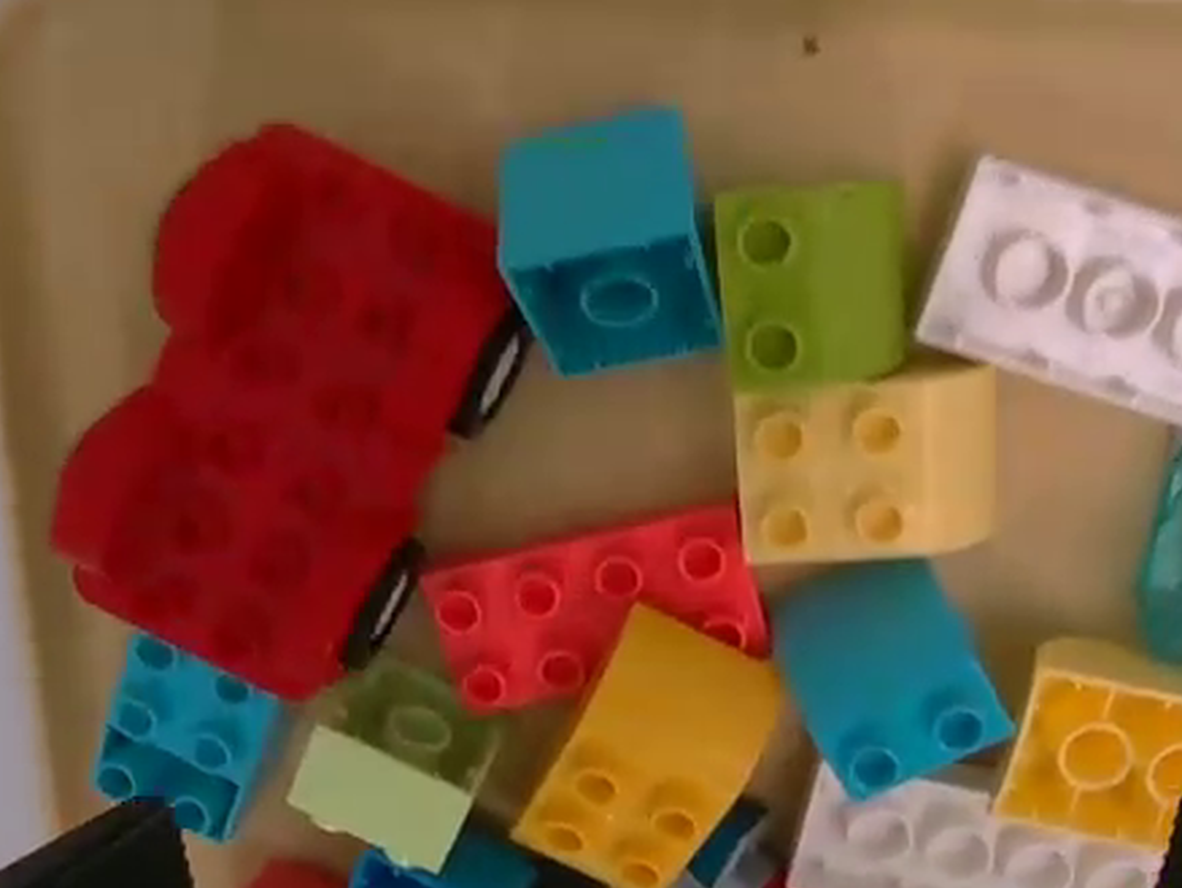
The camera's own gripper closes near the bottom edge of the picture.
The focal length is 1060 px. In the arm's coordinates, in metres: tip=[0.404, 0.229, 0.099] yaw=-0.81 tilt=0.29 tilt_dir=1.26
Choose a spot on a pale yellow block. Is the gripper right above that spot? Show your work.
Pale yellow block: at (867, 465)
Where the gripper would land: (754, 556)
Gap right in the image ≈ 0.019 m
Gap up in the image ≈ 0.017 m
Image right, in the arm's axes = (cos(yaw), sin(yaw)) = (cos(-0.81), sin(-0.81)) = (0.689, -0.724)
Image up, in the arm's axes = (-sin(yaw), cos(yaw)) = (0.724, 0.689)
Move = gap right · image right + gap up · image up = 0.019 · (0.689, -0.724) + 0.017 · (0.724, 0.689) = (0.025, -0.002) m
New position = tip + move = (0.404, 0.229) + (0.025, -0.002) = (0.429, 0.227) m
Length of the move = √(0.025² + (-0.002)²) = 0.025 m
Lined up (within 0.02 m)? 0.025 ≥ 0.02, so no
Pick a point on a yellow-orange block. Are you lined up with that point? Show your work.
Yellow-orange block: at (654, 743)
Where the gripper would land: (754, 556)
Gap right in the image ≈ -0.017 m
Gap up in the image ≈ -0.034 m
Image right, in the arm's axes = (cos(yaw), sin(yaw)) = (cos(-0.81), sin(-0.81)) = (0.689, -0.724)
Image up, in the arm's axes = (-sin(yaw), cos(yaw)) = (0.724, 0.689)
Move = gap right · image right + gap up · image up = -0.017 · (0.689, -0.724) + (-0.034) · (0.724, 0.689) = (-0.036, -0.011) m
New position = tip + move = (0.404, 0.229) + (-0.036, -0.011) = (0.368, 0.218) m
Length of the move = √((-0.036)² + (-0.011)²) = 0.038 m
Lined up (within 0.02 m)? 0.038 ≥ 0.02, so no
